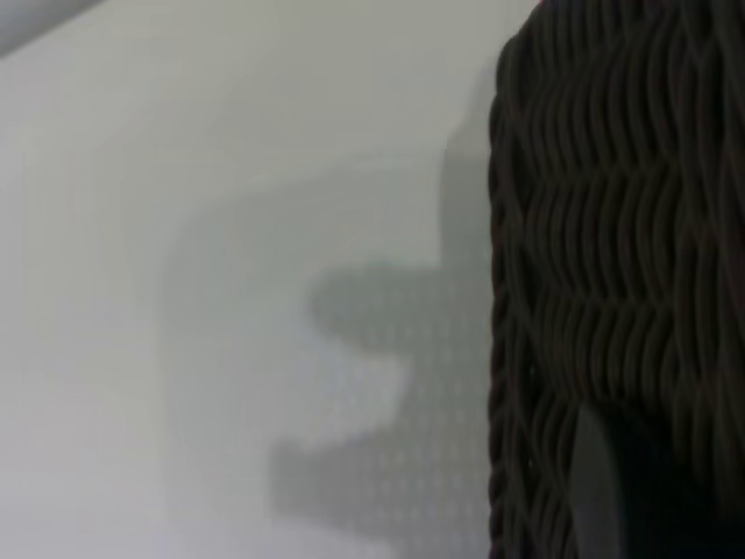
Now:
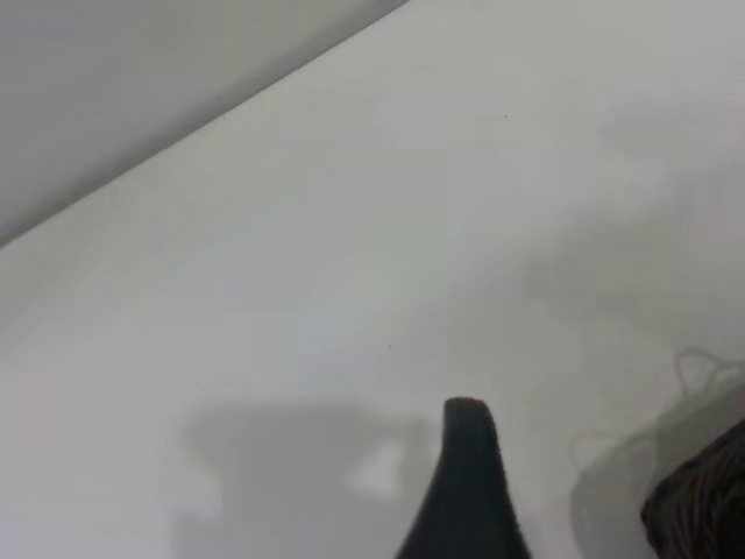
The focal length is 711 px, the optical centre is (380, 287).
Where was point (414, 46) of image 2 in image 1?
out of view
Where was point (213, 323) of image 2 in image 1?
out of view
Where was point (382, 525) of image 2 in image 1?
out of view
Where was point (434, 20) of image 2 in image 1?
out of view
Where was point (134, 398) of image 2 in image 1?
out of view
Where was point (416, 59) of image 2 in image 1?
out of view
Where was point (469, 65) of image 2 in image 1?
out of view
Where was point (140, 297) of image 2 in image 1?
out of view
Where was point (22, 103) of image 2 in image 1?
out of view
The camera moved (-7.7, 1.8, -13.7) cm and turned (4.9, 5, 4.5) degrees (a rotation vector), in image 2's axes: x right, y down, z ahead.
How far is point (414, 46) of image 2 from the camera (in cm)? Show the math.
In image 1: out of view, so can't triangulate
Depth ≈ 42.9 cm
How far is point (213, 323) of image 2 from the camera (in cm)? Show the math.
In image 1: out of view, so can't triangulate
Depth ≈ 38.6 cm
